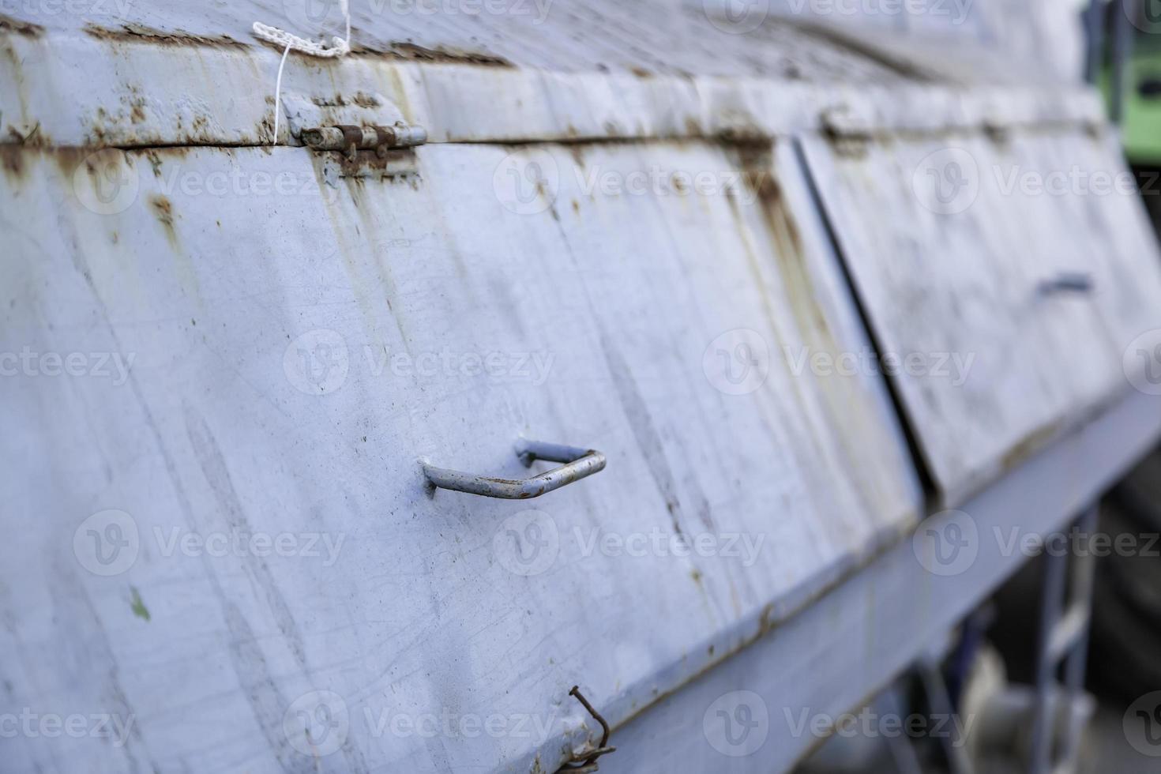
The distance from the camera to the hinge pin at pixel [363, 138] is 93.6 cm.
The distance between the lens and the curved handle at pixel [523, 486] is 88.1 cm.
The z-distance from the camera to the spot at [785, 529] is 112.7 cm.
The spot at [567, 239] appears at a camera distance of 106.2 cm.
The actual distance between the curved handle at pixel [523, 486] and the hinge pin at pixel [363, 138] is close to 22.7 cm.
